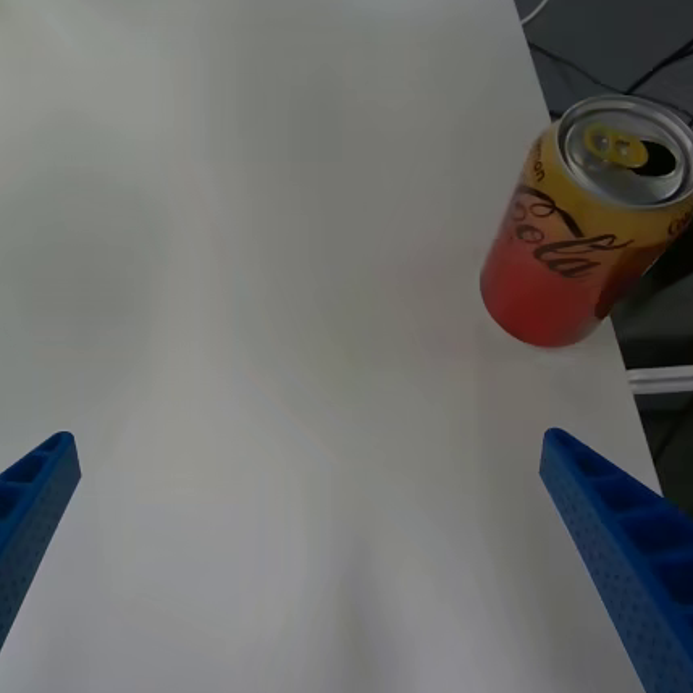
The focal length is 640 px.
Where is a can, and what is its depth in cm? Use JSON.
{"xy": [598, 197], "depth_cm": 23.2}
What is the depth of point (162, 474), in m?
0.31
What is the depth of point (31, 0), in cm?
48.8
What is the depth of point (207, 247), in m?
0.37
